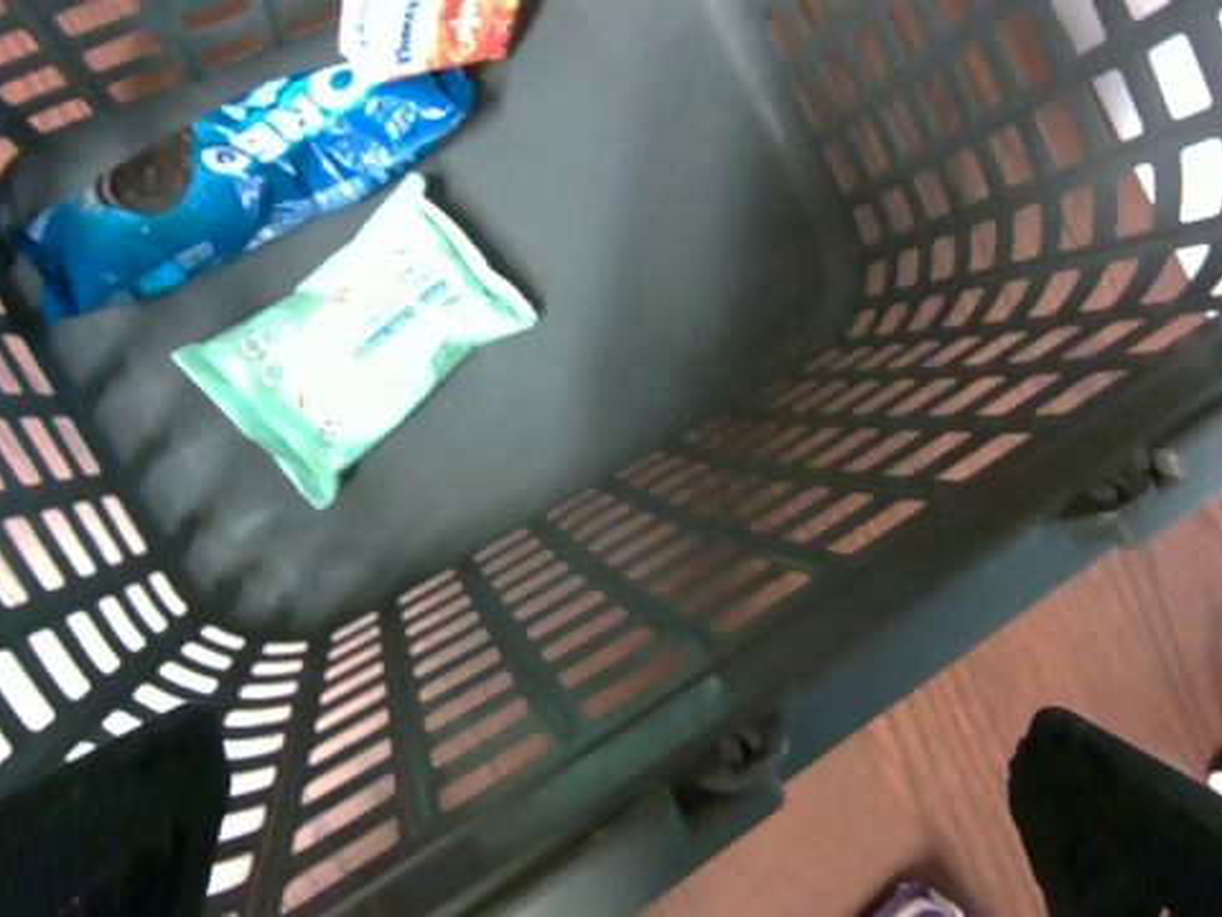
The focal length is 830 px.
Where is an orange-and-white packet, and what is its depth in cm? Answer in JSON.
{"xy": [390, 42], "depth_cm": 32.0}
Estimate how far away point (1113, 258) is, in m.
0.286
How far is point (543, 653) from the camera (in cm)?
23.1
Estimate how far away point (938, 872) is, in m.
0.480
